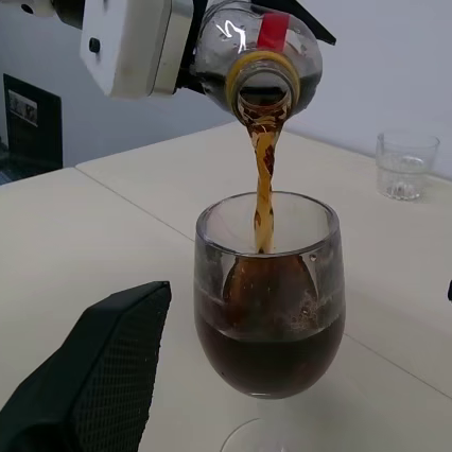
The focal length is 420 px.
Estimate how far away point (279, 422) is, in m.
0.282
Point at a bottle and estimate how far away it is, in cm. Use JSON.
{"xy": [258, 55], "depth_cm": 15.1}
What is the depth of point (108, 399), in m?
0.066
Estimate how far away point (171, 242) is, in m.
0.478
